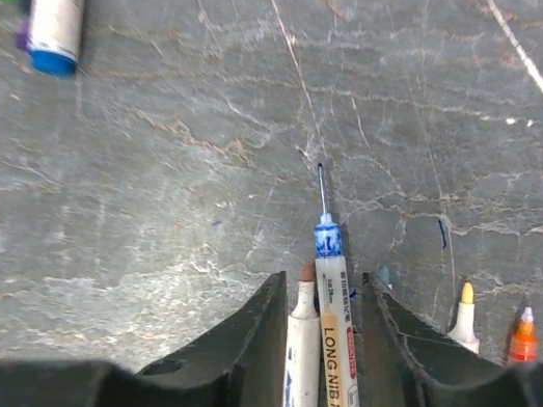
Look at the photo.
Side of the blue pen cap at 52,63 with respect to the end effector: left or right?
left

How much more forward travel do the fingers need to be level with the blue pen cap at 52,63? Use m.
0.072 m

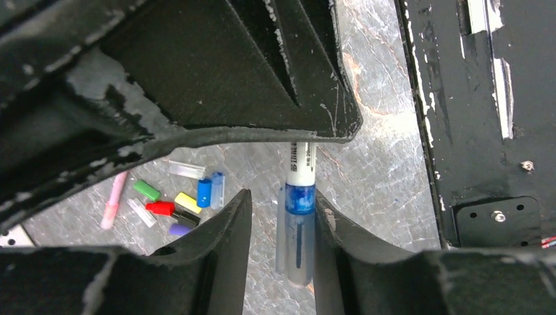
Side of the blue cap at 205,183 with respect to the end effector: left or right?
left

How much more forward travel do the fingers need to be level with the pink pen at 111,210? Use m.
0.097 m

